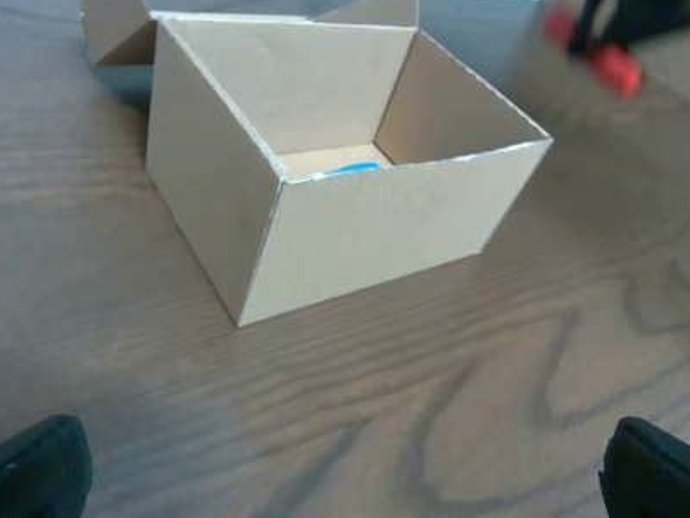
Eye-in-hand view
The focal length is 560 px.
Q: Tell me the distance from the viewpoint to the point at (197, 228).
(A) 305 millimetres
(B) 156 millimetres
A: A
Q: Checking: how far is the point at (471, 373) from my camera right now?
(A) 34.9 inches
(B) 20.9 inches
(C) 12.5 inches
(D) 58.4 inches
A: C
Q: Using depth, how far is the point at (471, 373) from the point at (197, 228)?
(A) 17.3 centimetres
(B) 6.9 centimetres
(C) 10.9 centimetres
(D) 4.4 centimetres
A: A
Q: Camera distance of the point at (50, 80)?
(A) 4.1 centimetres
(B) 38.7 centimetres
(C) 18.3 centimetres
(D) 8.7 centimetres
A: B
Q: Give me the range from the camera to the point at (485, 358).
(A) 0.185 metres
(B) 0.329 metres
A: B
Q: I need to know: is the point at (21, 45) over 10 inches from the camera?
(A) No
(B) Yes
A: B
